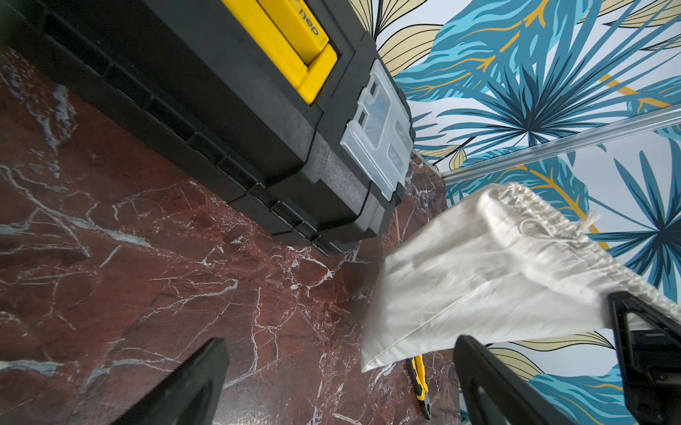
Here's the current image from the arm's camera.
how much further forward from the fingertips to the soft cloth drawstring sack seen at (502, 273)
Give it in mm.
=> 127 millimeters forward.
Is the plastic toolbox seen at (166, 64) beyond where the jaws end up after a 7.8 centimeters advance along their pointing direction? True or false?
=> true
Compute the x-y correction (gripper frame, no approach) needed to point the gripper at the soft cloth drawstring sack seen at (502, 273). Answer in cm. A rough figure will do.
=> The gripper should go 17 centimeters right and 7 centimeters down.
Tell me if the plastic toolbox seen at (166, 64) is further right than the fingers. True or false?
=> false
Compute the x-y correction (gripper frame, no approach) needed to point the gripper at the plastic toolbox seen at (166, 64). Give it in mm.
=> In the gripper's frame, pointing the fingers straight at the plastic toolbox seen at (166, 64) calls for a shift of 109 millimeters left and 98 millimeters up.
